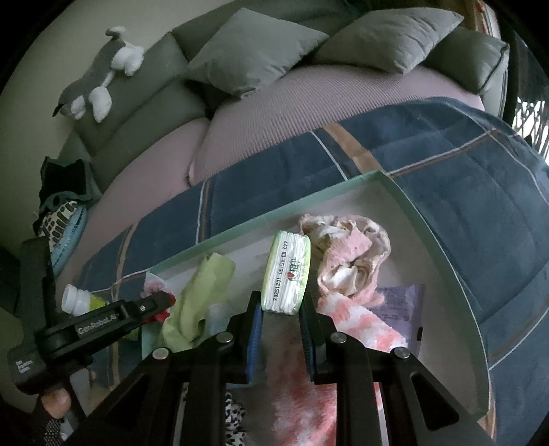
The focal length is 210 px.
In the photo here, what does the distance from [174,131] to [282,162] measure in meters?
0.684

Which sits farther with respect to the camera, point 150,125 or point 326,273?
point 150,125

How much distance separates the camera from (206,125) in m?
0.680

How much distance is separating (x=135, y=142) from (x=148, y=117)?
4.99 inches

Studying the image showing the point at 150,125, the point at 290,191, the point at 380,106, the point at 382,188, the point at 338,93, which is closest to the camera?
the point at 382,188

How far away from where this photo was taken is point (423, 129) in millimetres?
203

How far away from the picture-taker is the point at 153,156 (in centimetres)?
61.0

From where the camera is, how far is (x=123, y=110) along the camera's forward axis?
0.637 m

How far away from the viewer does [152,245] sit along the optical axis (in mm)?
297

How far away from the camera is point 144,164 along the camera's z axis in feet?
1.984

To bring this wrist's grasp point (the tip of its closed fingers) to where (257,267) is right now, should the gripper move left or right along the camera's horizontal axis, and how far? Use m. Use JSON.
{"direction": "left", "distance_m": 0.021}

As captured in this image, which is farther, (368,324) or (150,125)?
(150,125)

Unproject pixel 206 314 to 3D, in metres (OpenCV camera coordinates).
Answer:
(-0.064, 0.064, 0.171)

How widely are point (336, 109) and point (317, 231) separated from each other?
0.941ft

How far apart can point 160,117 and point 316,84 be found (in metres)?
0.674

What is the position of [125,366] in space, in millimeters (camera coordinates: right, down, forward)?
(-217, 178, 201)

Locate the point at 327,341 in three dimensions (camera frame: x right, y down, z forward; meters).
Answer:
(0.020, 0.040, 0.076)

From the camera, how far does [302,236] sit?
12.0 centimetres

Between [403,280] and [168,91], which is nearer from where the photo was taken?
[403,280]

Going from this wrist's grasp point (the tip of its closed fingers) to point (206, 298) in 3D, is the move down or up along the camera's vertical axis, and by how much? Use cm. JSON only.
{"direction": "down", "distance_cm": 2.1}

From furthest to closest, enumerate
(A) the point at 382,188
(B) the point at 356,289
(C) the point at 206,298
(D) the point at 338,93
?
(D) the point at 338,93, (C) the point at 206,298, (A) the point at 382,188, (B) the point at 356,289

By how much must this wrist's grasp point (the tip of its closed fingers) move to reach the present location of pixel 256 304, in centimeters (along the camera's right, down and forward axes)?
(-1.2, -0.5, -2.8)

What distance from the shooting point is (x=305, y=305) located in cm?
10.1

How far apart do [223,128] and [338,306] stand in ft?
1.577

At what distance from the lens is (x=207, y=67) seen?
1.613ft

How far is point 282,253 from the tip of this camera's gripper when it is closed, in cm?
3.3
